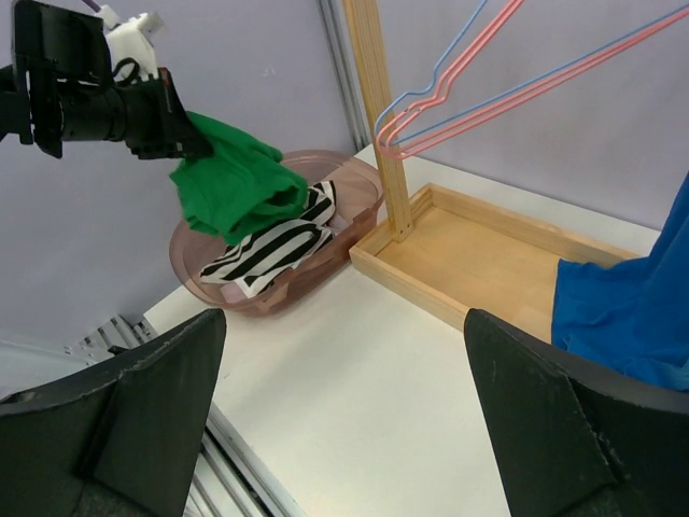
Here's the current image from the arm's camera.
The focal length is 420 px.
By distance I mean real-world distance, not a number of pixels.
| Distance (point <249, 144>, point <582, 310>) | 54.0 centimetres. |
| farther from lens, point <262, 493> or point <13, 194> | Point <13, 194>. |
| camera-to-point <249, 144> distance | 58.9 centimetres. |
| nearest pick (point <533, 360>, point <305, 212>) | Point <533, 360>. |
